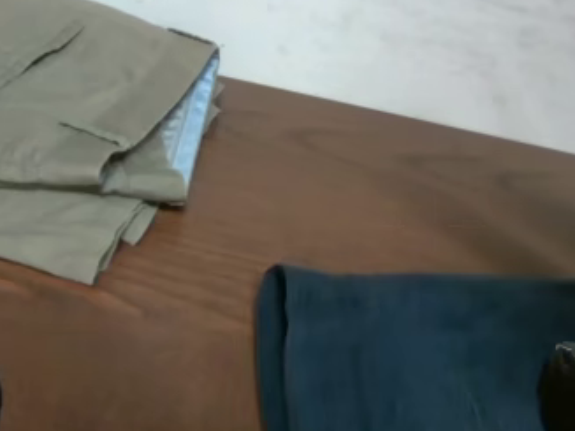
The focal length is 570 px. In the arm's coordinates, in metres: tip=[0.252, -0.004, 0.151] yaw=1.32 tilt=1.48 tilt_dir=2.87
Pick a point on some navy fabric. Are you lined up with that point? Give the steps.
Navy fabric: pixel (401, 357)
Going straight down, the gripper lands: below the picture
Offset right in the picture: about 0.111 m
Offset up in the picture: about 0.151 m
Picture right, in the arm's axes = (cos(yaw), sin(yaw)) = (cos(1.32), sin(1.32)) = (0.248, 0.969)
Picture up, in the arm's axes = (-sin(yaw), cos(yaw)) = (-0.969, 0.248)
Move = offset right * picture right + offset up * picture up = 0.111 * (0.248, 0.969) + 0.151 * (-0.969, 0.248) = (-0.119, 0.145) m
Target = tip + move = (0.252, -0.004) + (-0.119, 0.145) = (0.133, 0.141) m
Length of the move = sqrt((-0.119)^2 + 0.145^2) = 0.188 m
Lined up (within 0.02 m)? 0.188 >= 0.02, so no
